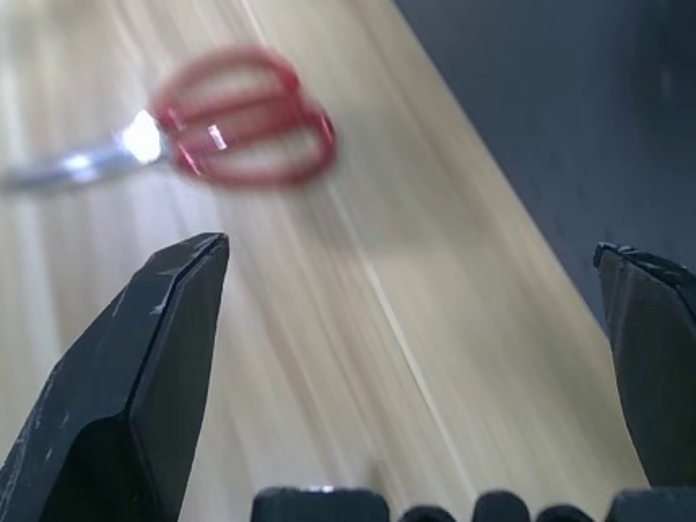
I'd like to know the distance between the surface at (472, 100) and the surface at (93, 348). Tell me briefly. roughly 0.308 m
I'd like the distance from the camera to the surface at (121, 514). Tell me briefly. 0.089 m from the camera.
Depth comparison between the surface at (670, 65) and the surface at (168, 173): which is farther? Tell me briefly. The surface at (168, 173), it's more distant.
I'm checking: the surface at (472, 100) further than 0.7 m from the camera? Answer yes or no. no
I'd like the distance from the camera to the surface at (213, 438). Tell me briefly. Roughly 0.252 m.
What's the distance between the surface at (475, 374) and the surface at (213, 438)? Tell me briefly. Just about 0.112 m.
